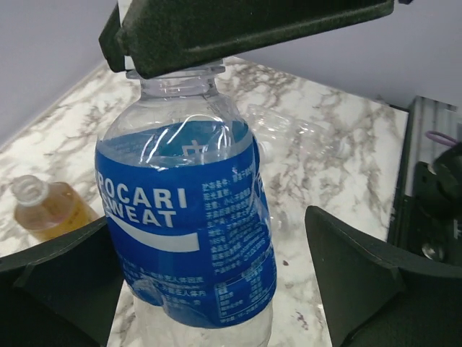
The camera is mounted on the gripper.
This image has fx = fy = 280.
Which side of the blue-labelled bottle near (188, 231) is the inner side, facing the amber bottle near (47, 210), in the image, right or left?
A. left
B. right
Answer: A
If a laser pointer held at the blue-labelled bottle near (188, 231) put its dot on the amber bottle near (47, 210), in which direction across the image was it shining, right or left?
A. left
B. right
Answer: A
